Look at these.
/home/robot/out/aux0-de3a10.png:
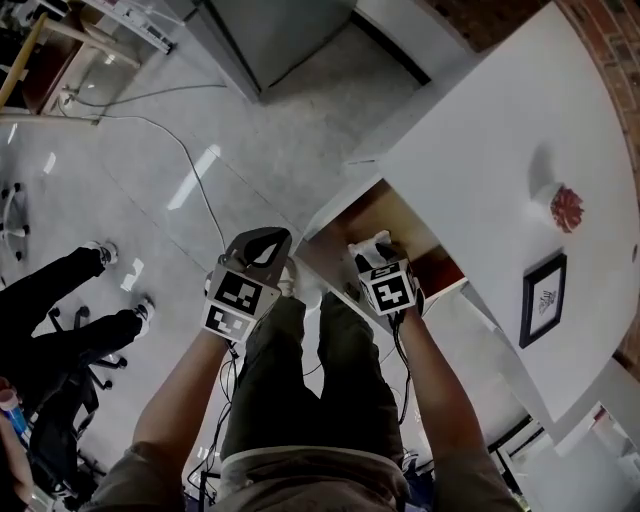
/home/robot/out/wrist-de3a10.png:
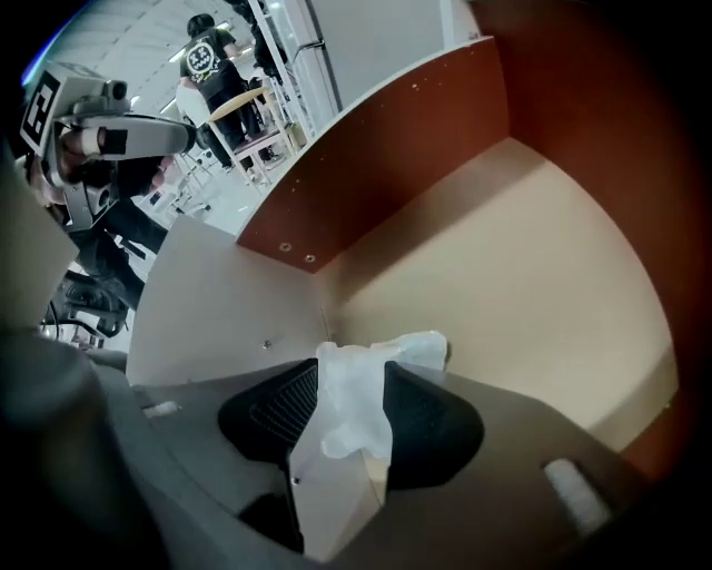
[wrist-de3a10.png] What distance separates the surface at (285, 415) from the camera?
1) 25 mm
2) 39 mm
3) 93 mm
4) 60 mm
4
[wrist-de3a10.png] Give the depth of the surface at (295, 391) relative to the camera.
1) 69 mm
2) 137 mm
1
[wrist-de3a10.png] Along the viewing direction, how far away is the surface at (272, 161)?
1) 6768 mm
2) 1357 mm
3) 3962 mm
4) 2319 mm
2
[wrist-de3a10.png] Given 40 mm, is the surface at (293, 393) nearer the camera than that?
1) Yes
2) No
2
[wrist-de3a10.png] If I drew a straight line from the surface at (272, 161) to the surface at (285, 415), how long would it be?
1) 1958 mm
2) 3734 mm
1
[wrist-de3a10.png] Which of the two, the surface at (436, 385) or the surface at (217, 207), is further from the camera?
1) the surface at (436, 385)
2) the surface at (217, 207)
2
